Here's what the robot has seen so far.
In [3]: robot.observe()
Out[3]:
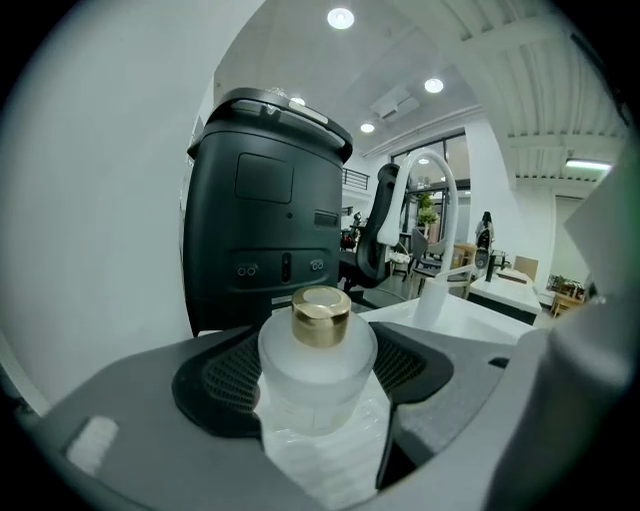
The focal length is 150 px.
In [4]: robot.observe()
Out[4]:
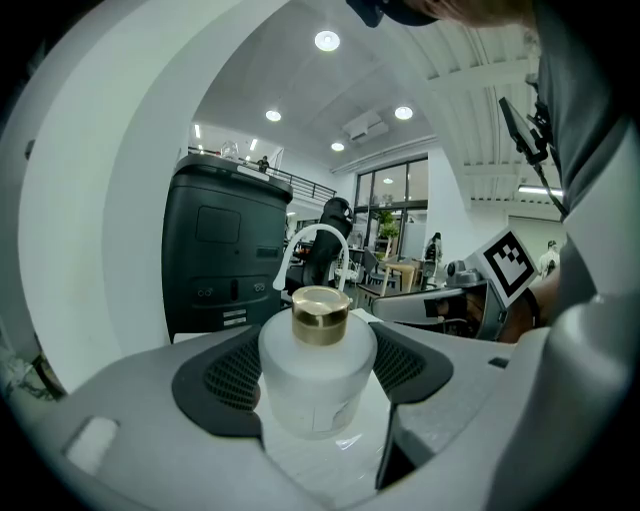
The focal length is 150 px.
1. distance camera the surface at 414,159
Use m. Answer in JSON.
{"answer_m": 4.420}
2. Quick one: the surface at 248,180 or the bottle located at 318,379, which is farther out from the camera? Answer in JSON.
{"answer": "surface at 248,180"}
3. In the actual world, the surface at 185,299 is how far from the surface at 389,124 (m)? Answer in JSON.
{"answer_m": 6.350}
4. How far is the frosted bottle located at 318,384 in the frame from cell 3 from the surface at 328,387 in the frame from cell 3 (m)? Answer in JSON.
{"answer_m": 0.006}
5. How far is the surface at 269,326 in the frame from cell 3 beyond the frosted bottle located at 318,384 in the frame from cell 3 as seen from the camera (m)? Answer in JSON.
{"answer_m": 0.021}
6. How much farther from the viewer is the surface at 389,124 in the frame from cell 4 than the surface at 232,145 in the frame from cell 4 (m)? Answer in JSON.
{"answer_m": 3.382}
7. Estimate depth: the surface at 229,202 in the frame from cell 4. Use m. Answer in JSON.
{"answer_m": 0.495}
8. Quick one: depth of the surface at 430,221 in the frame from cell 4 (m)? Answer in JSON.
{"answer_m": 3.840}
